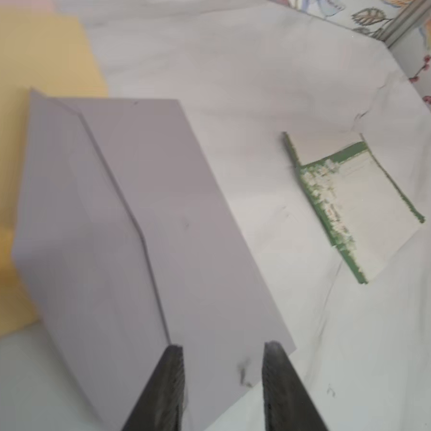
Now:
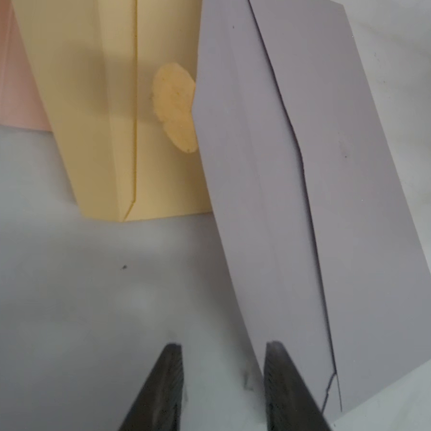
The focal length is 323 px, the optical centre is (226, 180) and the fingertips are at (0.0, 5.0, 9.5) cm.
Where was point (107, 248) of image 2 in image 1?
out of view
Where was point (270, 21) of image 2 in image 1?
[107, 134]
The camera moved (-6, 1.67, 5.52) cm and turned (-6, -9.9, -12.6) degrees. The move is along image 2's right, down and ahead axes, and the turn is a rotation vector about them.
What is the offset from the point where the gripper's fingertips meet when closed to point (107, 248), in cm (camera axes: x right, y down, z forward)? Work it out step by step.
In image 1: out of view, so can't triangulate
Estimated depth ~ 11.5 cm
Right of the camera = (x - centre x) * depth / focal length = (107 - 226) * 11.5 / 323 = -4.2 cm
Down from the camera = (y - centre y) * depth / focal length = (248 - 180) * 11.5 / 323 = 2.4 cm
Offset = (right, down, depth) - fingertips = (-4.2, 2.4, 11.5) - (0.0, 5.0, 9.5) = (-4.2, -2.6, 2.0) cm
Between the fingers? no
